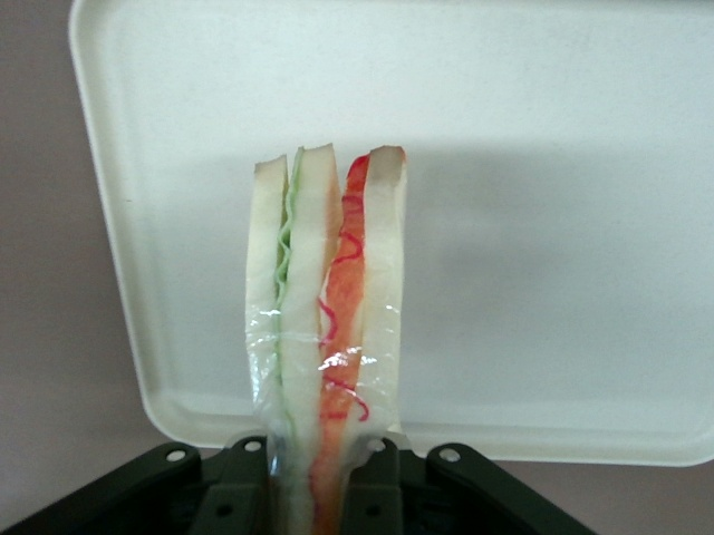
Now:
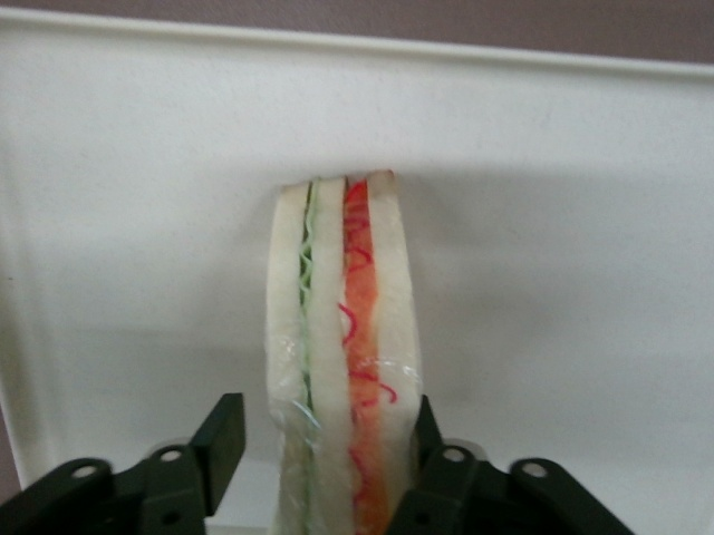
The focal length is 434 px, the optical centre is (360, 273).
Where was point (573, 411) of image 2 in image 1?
[605, 306]
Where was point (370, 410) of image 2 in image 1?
moved
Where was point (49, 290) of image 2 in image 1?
[160, 210]
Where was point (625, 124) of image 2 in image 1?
[657, 41]
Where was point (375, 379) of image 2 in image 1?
moved
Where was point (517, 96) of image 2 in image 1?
[561, 21]
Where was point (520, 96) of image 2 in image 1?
[564, 21]
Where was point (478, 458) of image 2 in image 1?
on the gripper
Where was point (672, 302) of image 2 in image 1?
[694, 204]
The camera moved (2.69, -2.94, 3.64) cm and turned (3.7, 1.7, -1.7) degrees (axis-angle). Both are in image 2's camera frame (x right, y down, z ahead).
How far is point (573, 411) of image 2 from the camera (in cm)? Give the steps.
Same point in image 1: (605, 306)
Lens distortion: small
Corrected for the turn = (605, 306) rotated by (-3.7, -1.7, 1.7) degrees = (589, 341)
Shift in y = 341 − 411 = -70 px
Pixels from centre = 341 − 273 = 68 px
Depth = (focal length × move down − pixels from centre × move ahead) / shift = (434 × (-2.94) − 68 × 3.64) / (-70) = (-1275.96 − 247.52) / (-70) = -1523.48 / (-70) = 21.8 cm
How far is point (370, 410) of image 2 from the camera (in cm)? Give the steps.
Same point in image 1: it moved, so can't triangulate
Estimated depth ≈ 13.0 cm
